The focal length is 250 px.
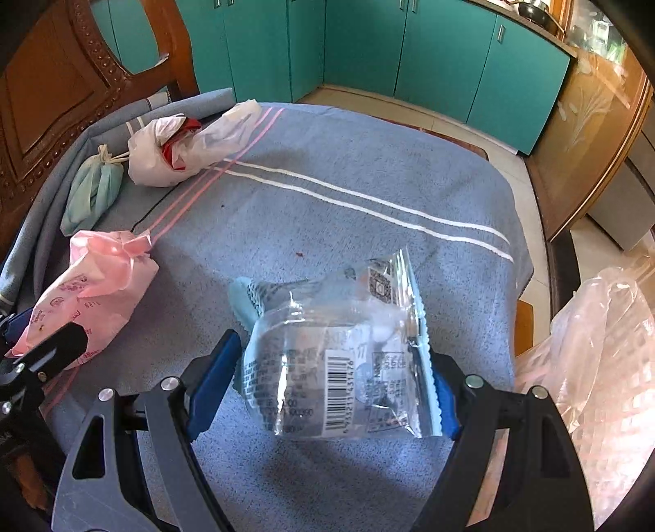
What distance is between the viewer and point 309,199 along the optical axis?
167 millimetres

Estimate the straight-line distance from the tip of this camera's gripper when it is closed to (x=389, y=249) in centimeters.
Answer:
6.1

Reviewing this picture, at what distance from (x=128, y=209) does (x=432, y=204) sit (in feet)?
0.822

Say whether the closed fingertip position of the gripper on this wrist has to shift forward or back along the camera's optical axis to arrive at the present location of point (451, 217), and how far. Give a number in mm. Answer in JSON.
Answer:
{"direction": "forward", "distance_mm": 23}

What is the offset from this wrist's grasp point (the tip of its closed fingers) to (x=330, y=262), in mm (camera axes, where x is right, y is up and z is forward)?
(2, 39, 11)

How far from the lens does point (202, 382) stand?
0.236 ft

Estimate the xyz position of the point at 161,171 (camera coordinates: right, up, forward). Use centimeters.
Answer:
(-12.5, 7.3, 15.4)

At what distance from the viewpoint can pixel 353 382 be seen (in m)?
0.078

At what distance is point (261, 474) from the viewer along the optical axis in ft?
0.270

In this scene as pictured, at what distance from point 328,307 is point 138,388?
0.119 metres

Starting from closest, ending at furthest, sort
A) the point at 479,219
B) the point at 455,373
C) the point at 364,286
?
1. the point at 455,373
2. the point at 364,286
3. the point at 479,219

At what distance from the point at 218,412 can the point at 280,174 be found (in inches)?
6.42

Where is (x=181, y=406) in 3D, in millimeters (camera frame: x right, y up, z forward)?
(-46, -46, 62)

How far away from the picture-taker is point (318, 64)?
41.73 inches

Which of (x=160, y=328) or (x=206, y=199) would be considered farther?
(x=206, y=199)

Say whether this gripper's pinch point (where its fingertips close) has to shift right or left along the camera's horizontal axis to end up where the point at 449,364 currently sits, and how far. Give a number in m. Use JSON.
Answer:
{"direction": "right", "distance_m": 0.047}

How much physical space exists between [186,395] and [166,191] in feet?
0.600

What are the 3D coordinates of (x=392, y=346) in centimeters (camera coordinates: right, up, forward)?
(2.5, -2.9, 8.5)

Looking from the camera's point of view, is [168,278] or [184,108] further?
[184,108]

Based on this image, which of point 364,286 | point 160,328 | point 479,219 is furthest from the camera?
point 479,219

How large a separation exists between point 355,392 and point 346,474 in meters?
0.050

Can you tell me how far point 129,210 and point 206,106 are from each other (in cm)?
14.7

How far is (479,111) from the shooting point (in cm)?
96.0

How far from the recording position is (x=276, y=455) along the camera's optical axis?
0.088 m

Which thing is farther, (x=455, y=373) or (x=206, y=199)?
(x=206, y=199)

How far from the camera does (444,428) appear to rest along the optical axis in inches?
2.57

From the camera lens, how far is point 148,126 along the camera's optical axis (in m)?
0.142
